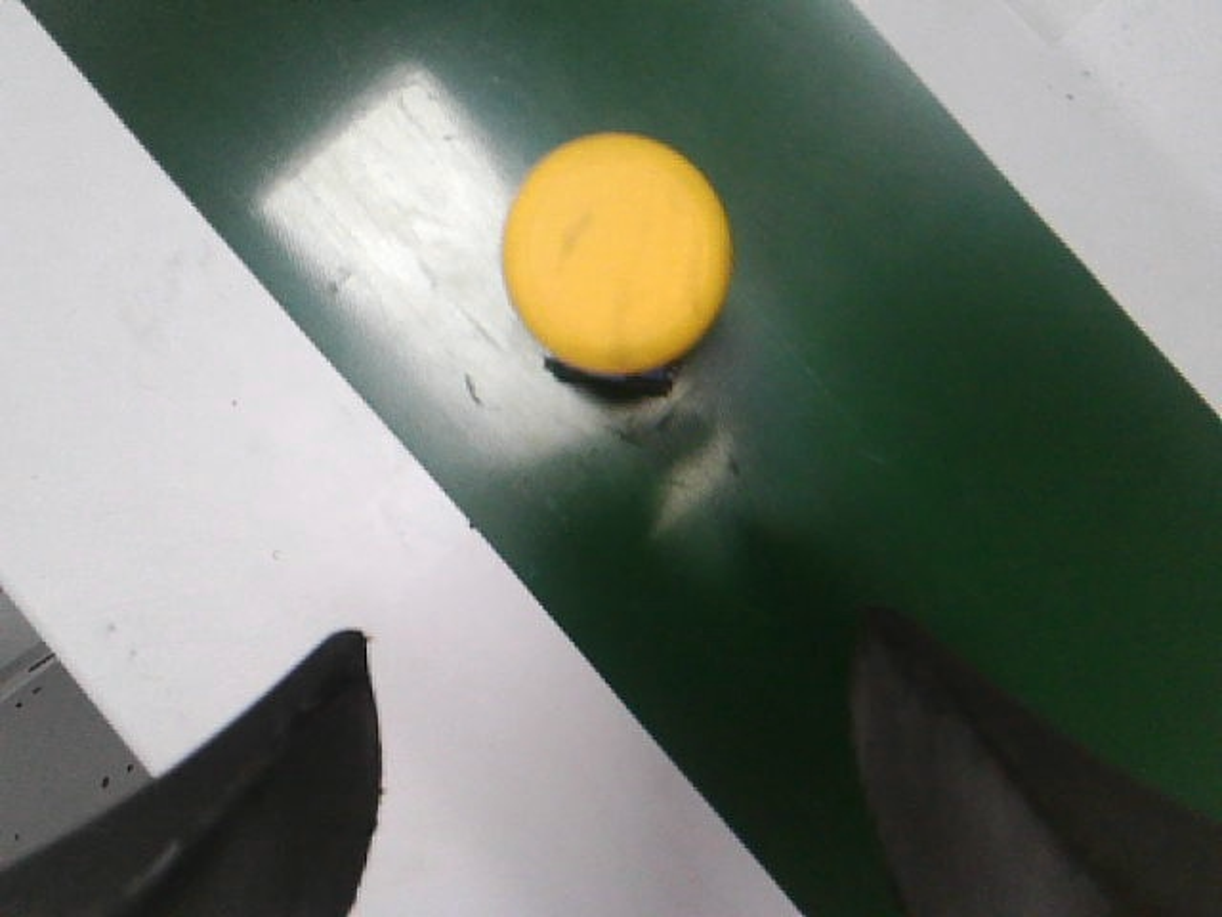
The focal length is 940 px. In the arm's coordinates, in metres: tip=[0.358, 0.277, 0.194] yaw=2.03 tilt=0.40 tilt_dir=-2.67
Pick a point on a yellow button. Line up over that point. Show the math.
Yellow button: at (617, 230)
Spot straight below the gripper: (628, 591)
Error right in the picture ≈ -0.001 m
Error up in the picture ≈ 0.068 m
Picture right, in the arm's axes = (cos(yaw), sin(yaw)) = (cos(2.03), sin(2.03)) = (-0.443, 0.896)
Picture up, in the arm's axes = (-sin(yaw), cos(yaw)) = (-0.896, -0.443)
Move = error right × picture right + error up × picture up = -0.001 × (-0.443, 0.896) + 0.068 × (-0.896, -0.443) = (-0.060, -0.031) m
Target = tip + move = (0.358, 0.277) + (-0.060, -0.031) = (0.298, 0.246) m
Distance to move = √((-0.060)² + (-0.031)²) = 0.068 m
Lined up already (within 0.02 m)? 0.068 ≥ 0.02, so no
